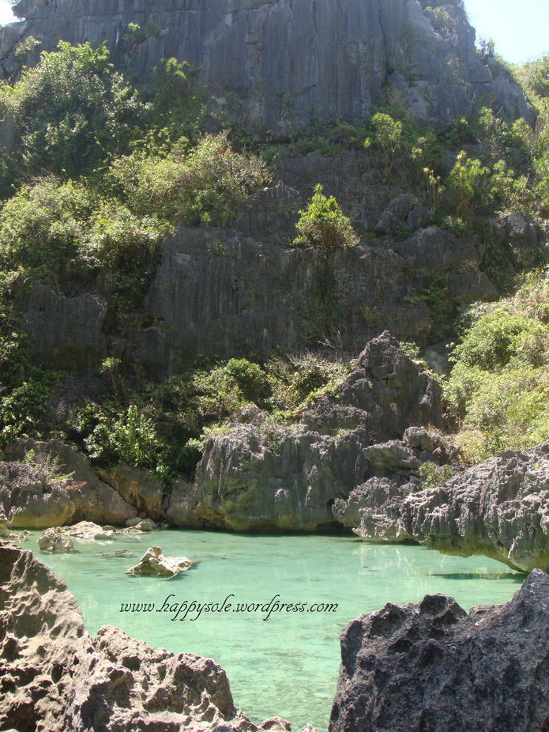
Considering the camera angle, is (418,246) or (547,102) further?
(547,102)

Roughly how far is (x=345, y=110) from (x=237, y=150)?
16.7ft

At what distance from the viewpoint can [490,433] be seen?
1291cm

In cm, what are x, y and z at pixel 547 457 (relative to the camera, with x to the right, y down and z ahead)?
(328, 110, 764)

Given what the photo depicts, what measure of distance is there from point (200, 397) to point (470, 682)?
14.4 metres

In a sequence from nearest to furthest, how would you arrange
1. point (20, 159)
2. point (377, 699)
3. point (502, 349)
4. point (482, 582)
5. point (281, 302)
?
point (377, 699) → point (482, 582) → point (502, 349) → point (281, 302) → point (20, 159)

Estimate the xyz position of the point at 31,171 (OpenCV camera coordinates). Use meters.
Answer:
(-9.86, -7.89, 24.99)

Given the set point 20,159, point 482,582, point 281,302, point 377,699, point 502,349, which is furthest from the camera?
point 20,159

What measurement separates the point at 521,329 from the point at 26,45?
26.6 metres

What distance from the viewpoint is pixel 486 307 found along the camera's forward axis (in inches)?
753

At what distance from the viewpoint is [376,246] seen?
69.3ft

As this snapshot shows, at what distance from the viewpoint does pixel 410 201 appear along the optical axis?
22.0 m

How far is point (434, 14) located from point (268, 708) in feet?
110

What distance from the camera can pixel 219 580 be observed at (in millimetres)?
8797

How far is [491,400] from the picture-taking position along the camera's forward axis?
13.6 metres

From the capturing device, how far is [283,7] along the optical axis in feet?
90.1

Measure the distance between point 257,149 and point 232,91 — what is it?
3.85m

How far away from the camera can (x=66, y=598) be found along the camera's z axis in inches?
156

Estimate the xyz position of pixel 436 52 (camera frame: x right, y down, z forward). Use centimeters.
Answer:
(734, -1421, 2820)

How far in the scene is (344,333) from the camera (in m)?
20.0

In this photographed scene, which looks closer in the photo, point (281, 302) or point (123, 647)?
point (123, 647)

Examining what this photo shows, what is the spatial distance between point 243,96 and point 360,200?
8.08 metres

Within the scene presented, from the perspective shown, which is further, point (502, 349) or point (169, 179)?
point (169, 179)
